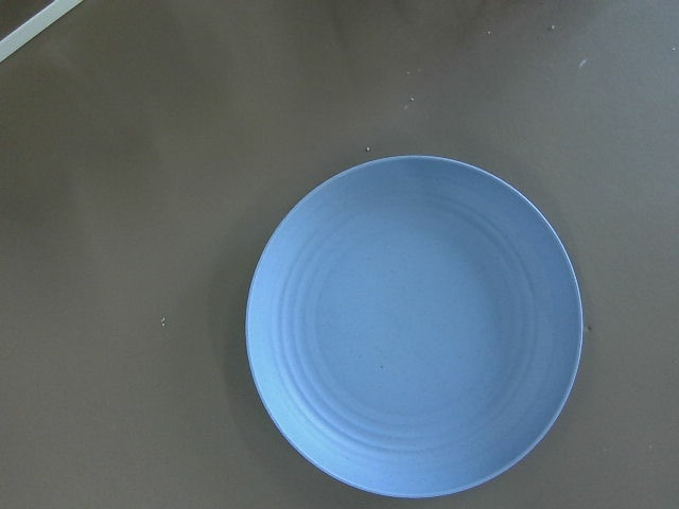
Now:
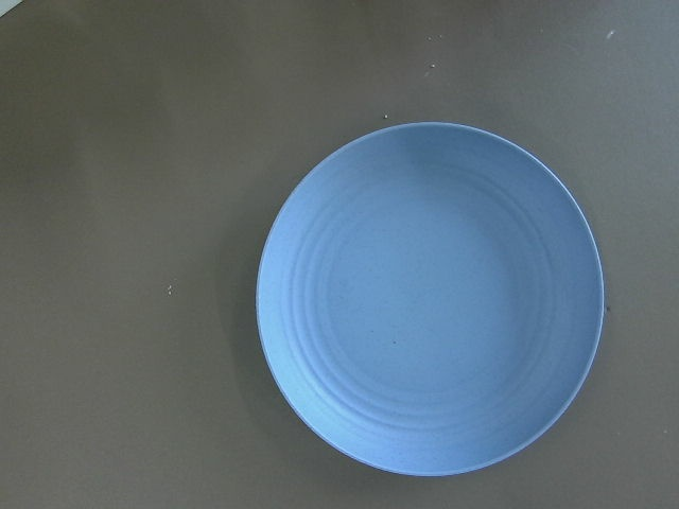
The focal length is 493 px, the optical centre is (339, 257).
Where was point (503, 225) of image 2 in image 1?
[484, 250]
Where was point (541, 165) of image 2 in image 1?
[518, 193]
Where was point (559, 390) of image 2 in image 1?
[543, 410]
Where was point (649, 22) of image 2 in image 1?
[620, 51]
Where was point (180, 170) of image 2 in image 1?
[171, 205]
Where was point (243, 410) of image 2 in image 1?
[236, 437]
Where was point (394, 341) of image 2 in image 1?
[381, 366]
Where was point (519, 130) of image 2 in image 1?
[497, 158]
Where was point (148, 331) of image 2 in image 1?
[142, 362]
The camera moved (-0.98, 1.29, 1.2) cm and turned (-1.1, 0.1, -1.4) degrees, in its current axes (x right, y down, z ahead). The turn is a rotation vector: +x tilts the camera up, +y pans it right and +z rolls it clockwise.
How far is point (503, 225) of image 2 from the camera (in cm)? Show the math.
Match in image 1: (484, 250)
Lens distortion: small
Corrected for the turn = (484, 250) rotated by (1.1, -0.1, 1.4) degrees = (483, 244)
Disparity in x = 483 - 503 = -20 px
Pixels from centre = 483 - 339 = 144 px
Depth = (focal length · move right - pixels from centre · move ahead) / disparity = (493 · (-0.98) - 144 · 1.2) / (-20) = (-483.14 - 172.8) / (-20) = -655.94 / (-20) = 32.8 cm
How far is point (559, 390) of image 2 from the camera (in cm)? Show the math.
Match in image 1: (543, 410)
Lens distortion: small
Corrected for the turn = (543, 410) rotated by (1.1, -0.1, 1.4) degrees = (537, 404)
Disparity in x = 537 - 559 = -22 px
Pixels from centre = 537 - 339 = 198 px
Depth = (focal length · move right - pixels from centre · move ahead) / disparity = (493 · (-0.98) - 198 · 1.2) / (-22) = (-483.14 - 237.6) / (-22) = -720.74 / (-22) = 32.8 cm
